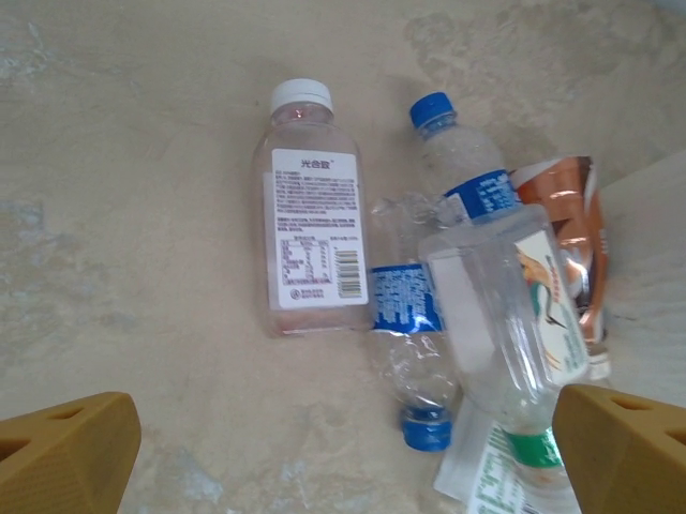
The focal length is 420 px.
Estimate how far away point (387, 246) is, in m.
0.261
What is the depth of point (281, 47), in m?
0.307
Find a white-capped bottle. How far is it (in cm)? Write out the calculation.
Position in the image: (306, 161)
Endpoints: (302, 79), (316, 330)
Span in the image = √((316 − 302)² + (330 − 79)²) = 251 px
True span ≈ 15.5 cm
Depth = focal length × true span / span in the image = 420 × 15.5 / 251 = 25.9 cm
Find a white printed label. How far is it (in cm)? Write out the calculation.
Position in the image: (319, 267)
Endpoints: (308, 152), (321, 306)
Span in the image = √((321 − 308)² + (306 − 152)²) = 155 px
True span ≈ 9.1 cm
Depth = focal length × true span / span in the image = 420 × 9.1 / 155 = 24.7 cm
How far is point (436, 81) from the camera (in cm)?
34.7
